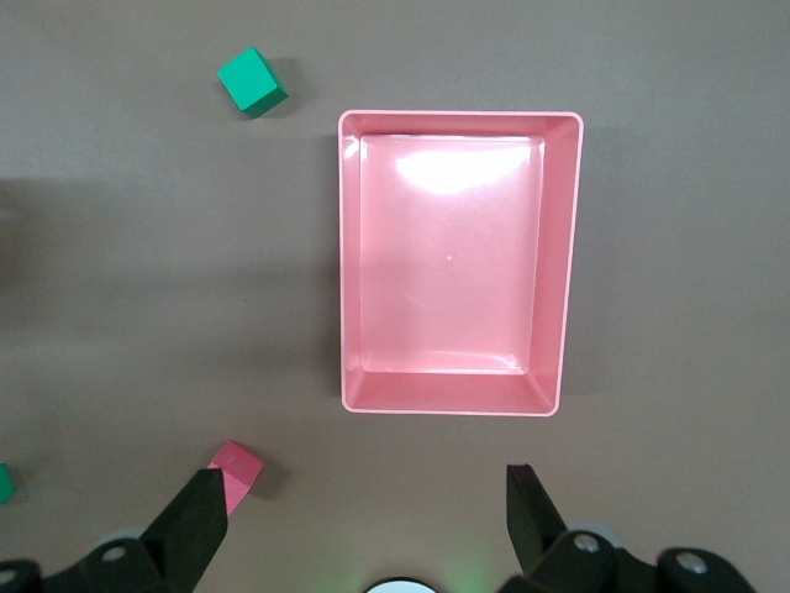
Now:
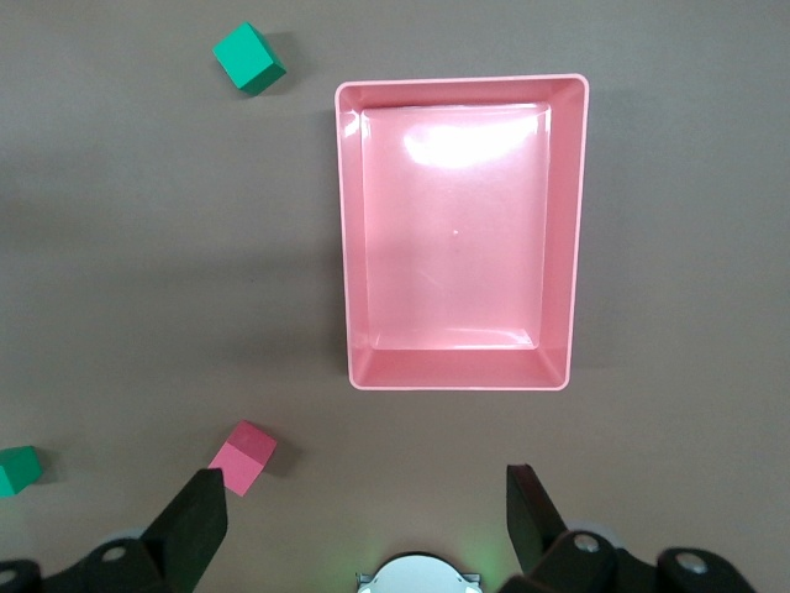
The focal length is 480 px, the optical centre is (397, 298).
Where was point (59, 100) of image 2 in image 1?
[58, 113]
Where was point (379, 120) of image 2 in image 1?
[378, 146]
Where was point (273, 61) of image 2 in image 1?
[277, 85]
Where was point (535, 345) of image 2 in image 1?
[524, 370]
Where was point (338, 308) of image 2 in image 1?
[331, 329]
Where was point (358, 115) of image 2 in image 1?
[357, 140]
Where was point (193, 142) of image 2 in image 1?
[192, 160]
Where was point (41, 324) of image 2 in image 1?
[24, 337]
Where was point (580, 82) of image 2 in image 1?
[575, 119]
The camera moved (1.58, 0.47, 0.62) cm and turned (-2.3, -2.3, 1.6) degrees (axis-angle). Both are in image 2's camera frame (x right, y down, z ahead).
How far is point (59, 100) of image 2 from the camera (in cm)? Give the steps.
Match in image 1: (58, 113)
Lens distortion: small
Corrected for the turn = (58, 113) rotated by (2.3, 2.3, -1.6) degrees = (76, 105)
Shift in x = 76 - 59 = 17 px
Pixels from centre = 76 - 397 = -321 px
Depth = (focal length · move right - pixels from centre · move ahead) / shift = (480 · 1.58 - (-321) · 0.62) / 17 = (758.4 - (-199.02)) / 17 = 957.42 / 17 = 56.3 cm
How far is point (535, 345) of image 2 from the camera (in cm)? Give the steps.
Match in image 1: (524, 370)
Lens distortion: small
Corrected for the turn = (524, 370) rotated by (2.3, 2.3, -1.6) degrees = (546, 347)
Shift in x = 546 - 535 = 11 px
Pixels from centre = 546 - 397 = 149 px
Depth = (focal length · move right - pixels from centre · move ahead) / shift = (480 · 1.58 - 149 · 0.62) / 11 = (758.4 - 92.38) / 11 = 666.02 / 11 = 60.5 cm
